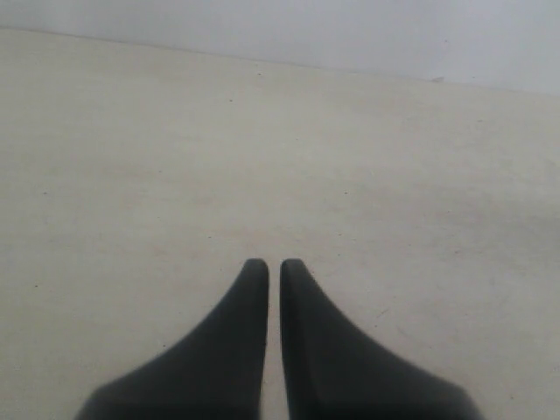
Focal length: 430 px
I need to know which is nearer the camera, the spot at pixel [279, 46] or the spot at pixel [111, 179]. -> The spot at pixel [111, 179].
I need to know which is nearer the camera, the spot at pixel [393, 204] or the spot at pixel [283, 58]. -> The spot at pixel [393, 204].
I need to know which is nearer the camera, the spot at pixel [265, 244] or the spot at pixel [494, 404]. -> The spot at pixel [494, 404].
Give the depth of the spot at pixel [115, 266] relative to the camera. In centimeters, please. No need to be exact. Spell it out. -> Thirty-two centimetres.
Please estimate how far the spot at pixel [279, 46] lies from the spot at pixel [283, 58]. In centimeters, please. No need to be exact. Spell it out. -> Two centimetres.
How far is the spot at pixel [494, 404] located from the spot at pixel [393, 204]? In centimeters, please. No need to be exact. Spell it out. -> Twenty centimetres.
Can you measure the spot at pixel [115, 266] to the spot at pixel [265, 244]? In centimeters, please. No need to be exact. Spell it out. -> Twelve centimetres.
